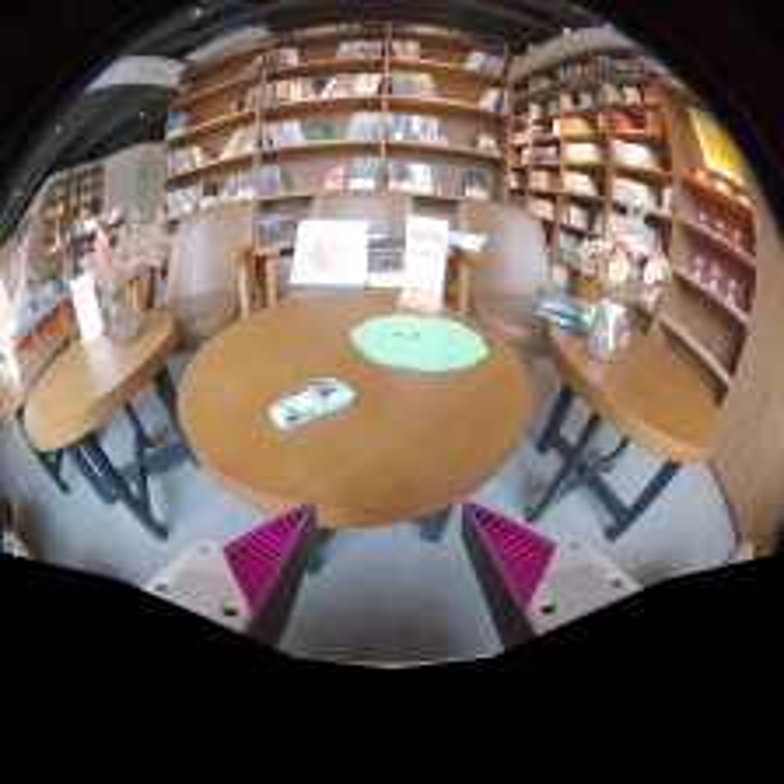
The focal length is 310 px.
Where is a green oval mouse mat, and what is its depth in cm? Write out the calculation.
Pixel: (421, 344)
Edge pixels: (355, 343), (484, 343)
Apparent size = 484 - 355 = 129 px
True size ≈ 24.8 cm
Depth = focal length × true size / apparent size = 310 × 24.8 / 129 = 59.6 cm
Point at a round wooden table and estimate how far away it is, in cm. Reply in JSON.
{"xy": [404, 449], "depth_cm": 35.2}
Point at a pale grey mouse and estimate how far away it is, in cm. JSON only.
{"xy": [313, 404], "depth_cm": 38.4}
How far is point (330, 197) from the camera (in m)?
1.113
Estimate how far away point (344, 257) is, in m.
1.126
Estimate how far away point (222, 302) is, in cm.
100.8
